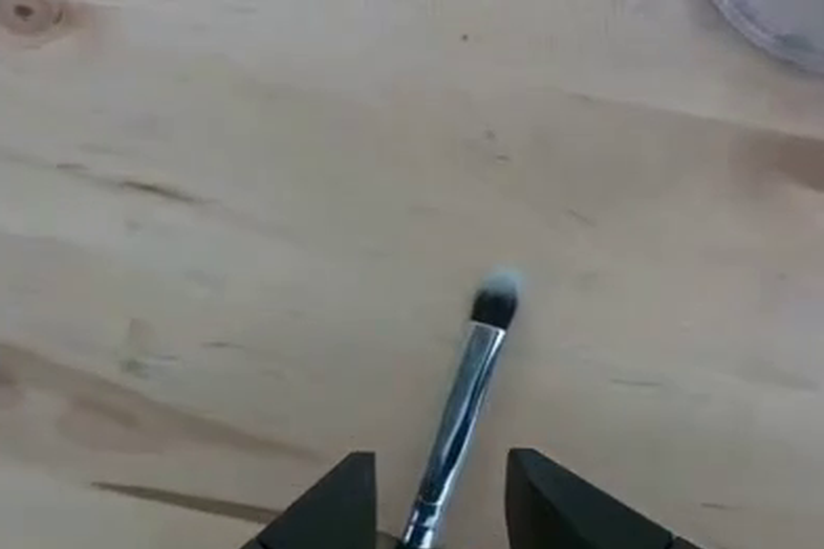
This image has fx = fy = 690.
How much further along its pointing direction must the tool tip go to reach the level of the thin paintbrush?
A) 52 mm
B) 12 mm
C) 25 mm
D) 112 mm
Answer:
C
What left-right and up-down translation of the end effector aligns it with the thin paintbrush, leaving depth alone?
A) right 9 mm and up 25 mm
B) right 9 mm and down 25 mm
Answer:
A
